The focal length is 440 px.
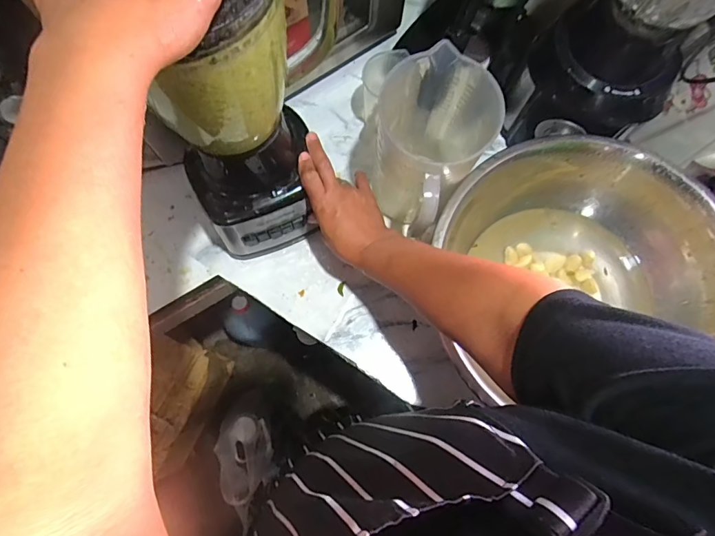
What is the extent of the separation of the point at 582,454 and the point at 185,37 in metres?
0.29

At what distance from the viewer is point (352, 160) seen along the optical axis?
2.161ft

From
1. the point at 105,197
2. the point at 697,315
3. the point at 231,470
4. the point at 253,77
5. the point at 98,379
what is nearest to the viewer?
the point at 98,379

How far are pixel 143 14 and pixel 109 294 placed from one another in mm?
141

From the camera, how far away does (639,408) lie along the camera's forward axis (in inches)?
8.46

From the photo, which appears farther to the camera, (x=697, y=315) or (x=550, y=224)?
(x=550, y=224)

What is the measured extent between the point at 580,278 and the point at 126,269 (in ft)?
1.85

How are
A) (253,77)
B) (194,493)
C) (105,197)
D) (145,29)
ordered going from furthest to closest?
1. (194,493)
2. (253,77)
3. (145,29)
4. (105,197)

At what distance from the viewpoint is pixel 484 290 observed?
1.122 ft

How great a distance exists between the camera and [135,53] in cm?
20.4

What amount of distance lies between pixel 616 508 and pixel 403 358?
16.43 inches

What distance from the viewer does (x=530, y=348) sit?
0.941 ft

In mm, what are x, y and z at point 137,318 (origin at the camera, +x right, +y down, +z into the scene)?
(-94, 22, 184)

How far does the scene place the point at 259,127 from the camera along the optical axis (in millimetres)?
425

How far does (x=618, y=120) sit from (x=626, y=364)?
0.42 m

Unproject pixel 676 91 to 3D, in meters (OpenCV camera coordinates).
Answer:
(0.388, -0.215, 0.548)

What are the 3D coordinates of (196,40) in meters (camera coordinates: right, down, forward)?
(-0.089, -0.125, 0.239)

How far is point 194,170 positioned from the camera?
49.5 centimetres

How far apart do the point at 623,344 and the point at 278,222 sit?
38.4 centimetres

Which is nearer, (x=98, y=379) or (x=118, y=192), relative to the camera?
(x=98, y=379)

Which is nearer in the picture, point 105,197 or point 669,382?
point 105,197

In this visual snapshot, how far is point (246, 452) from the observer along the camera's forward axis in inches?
35.61

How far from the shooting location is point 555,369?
265mm
